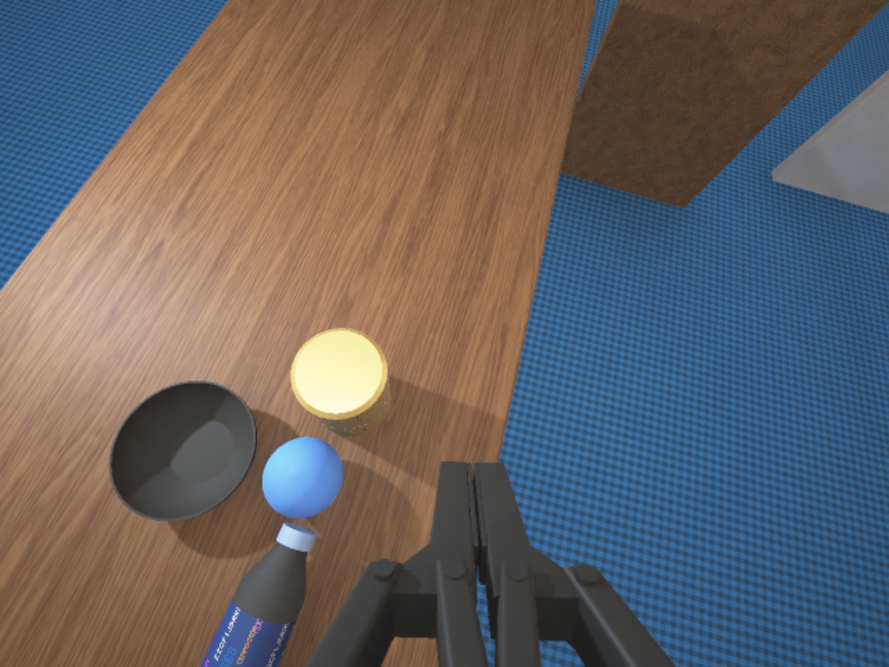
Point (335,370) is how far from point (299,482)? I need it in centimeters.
9.6
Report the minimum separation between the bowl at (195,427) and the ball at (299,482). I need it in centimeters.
1.4
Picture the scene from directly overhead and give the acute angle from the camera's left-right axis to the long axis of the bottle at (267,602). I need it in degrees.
70
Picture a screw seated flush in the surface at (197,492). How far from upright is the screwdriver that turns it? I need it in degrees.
34
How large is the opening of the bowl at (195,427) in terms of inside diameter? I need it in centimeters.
11.4
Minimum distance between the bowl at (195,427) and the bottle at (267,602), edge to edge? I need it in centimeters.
5.0
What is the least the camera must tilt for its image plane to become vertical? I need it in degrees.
68
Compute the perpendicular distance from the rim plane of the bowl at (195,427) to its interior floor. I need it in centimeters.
3.4
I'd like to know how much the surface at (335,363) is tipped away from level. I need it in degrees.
0
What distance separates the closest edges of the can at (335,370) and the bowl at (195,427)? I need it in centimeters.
5.0
